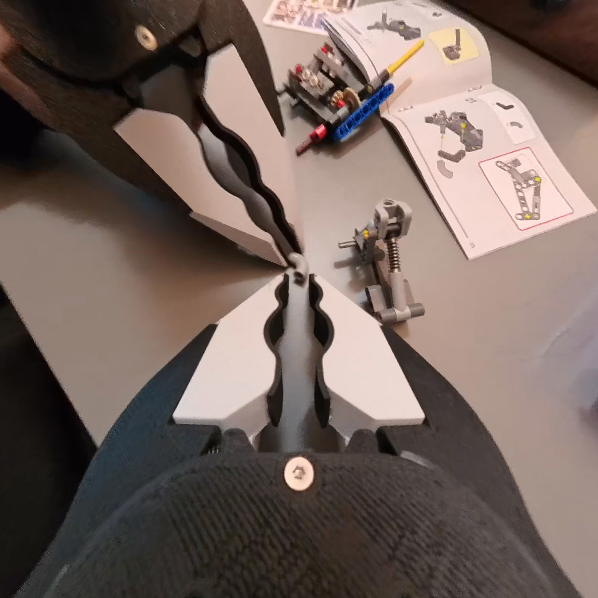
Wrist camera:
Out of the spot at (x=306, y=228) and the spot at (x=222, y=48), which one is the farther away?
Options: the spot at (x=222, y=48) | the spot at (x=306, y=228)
the spot at (x=306, y=228)
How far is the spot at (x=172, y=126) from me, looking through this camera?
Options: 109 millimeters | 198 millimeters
109 millimeters
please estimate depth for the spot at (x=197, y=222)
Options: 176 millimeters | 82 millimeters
176 millimeters
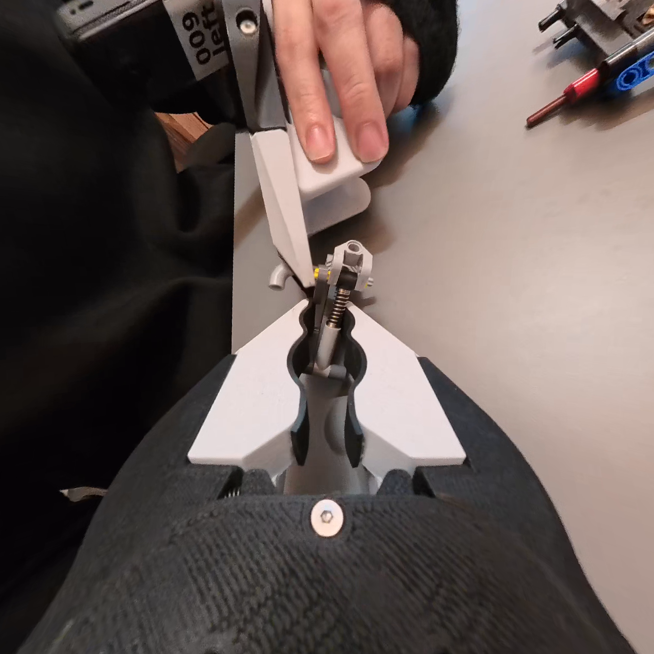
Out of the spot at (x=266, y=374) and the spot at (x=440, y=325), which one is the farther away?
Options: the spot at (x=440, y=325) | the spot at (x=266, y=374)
the spot at (x=440, y=325)
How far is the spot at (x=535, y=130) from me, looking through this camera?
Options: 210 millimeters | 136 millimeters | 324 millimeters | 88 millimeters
136 millimeters
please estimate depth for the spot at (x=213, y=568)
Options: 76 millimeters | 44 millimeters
44 millimeters
